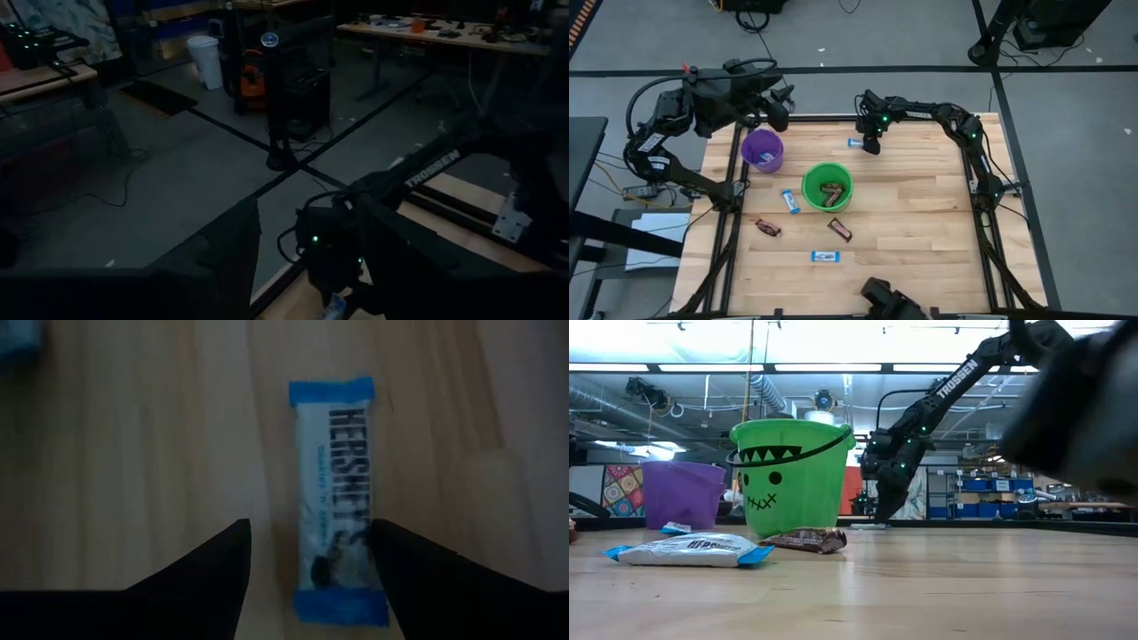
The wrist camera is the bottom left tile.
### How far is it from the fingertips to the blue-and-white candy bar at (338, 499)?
15 millimeters.

